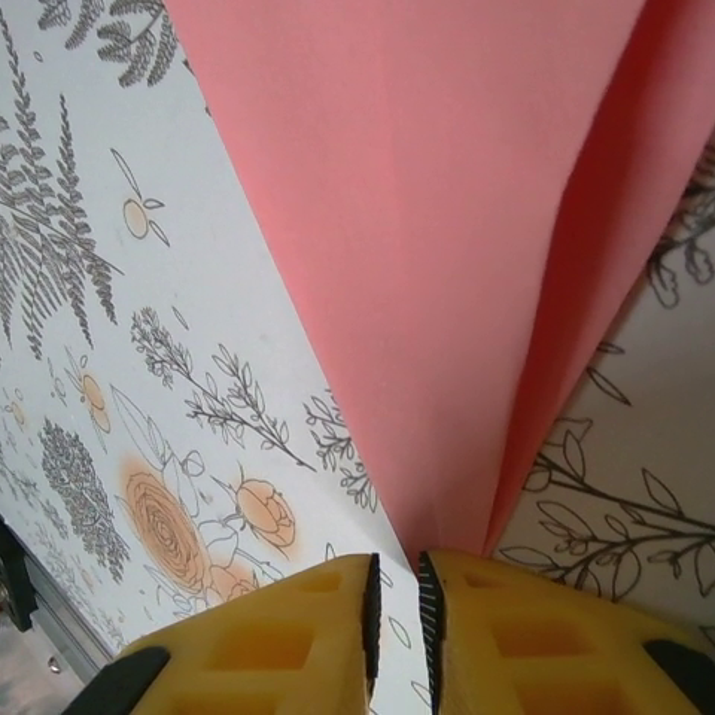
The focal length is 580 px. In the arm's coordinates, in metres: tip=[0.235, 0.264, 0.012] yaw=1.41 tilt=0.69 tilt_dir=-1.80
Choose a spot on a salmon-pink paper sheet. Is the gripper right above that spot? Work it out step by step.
Salmon-pink paper sheet: pixel (404, 137)
Going straight down, the gripper lands at: (413, 570)
Gap right in the image ≈ 0.000 m
Gap up in the image ≈ 0.066 m
Image right, in the arm's axes = (cos(yaw), sin(yaw)) = (cos(1.41), sin(1.41)) = (0.160, 0.987)
Image up, in the arm's axes = (-sin(yaw), cos(yaw)) = (-0.987, 0.160)
Move = gap right × image right + gap up × image up = 0.000 × (0.160, 0.987) + 0.066 × (-0.987, 0.160) = (-0.065, 0.011) m
Goal = tip + move = (0.235, 0.264) + (-0.065, 0.011) = (0.170, 0.275) m
Distance to move = √((-0.065)² + 0.011²) = 0.066 m
Lined up (within 0.02 m)? 0.066 ≥ 0.02, so no
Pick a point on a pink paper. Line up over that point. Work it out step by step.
Pink paper: pixel (688, 51)
Going straight down, the gripper lands at: (413, 570)
Gap right in the image ≈ 0.031 m
Gap up in the image ≈ 0.073 m
Image right, in the arm's axes = (cos(yaw), sin(yaw)) = (cos(1.41), sin(1.41)) = (0.160, 0.987)
Image up, in the arm's axes = (-sin(yaw), cos(yaw)) = (-0.987, 0.160)
Move = gap right × image right + gap up × image up = 0.031 × (0.160, 0.987) + 0.073 × (-0.987, 0.160) = (-0.067, 0.042) m
Goal = tip + move = (0.235, 0.264) + (-0.067, 0.042) = (0.168, 0.306) m
Distance to move = √((-0.067)² + 0.042²) = 0.079 m
Lined up before moving (within 0.02 m)? 0.079 ≥ 0.02, so no
